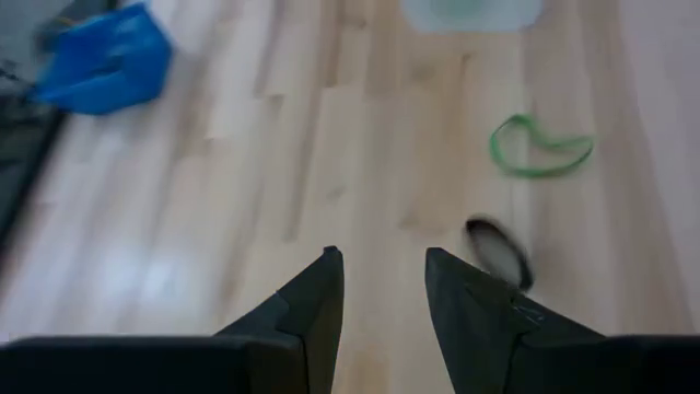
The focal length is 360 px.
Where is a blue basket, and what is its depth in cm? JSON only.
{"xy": [101, 55], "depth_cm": 49.4}
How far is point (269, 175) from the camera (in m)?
0.33
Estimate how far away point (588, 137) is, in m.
0.24
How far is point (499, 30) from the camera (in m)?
0.30
